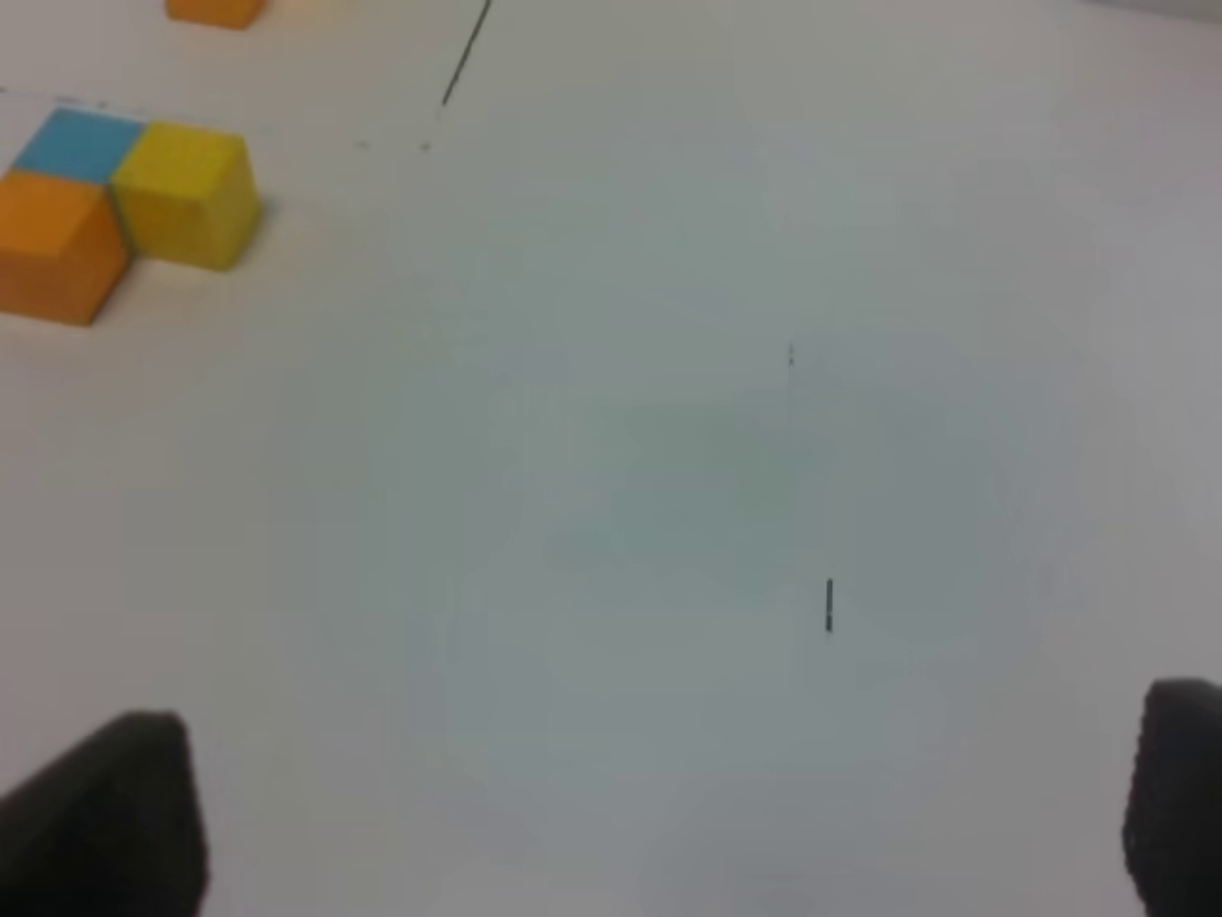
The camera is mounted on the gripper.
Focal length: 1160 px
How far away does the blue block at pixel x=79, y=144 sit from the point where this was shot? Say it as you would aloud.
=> Four hundred eighty-six millimetres.
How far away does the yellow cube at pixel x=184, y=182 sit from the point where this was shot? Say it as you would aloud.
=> Four hundred seventy-seven millimetres.
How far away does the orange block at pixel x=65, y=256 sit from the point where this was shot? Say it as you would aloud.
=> Four hundred fifty-five millimetres.
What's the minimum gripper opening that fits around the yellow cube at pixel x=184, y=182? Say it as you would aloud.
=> Sixty-four millimetres.
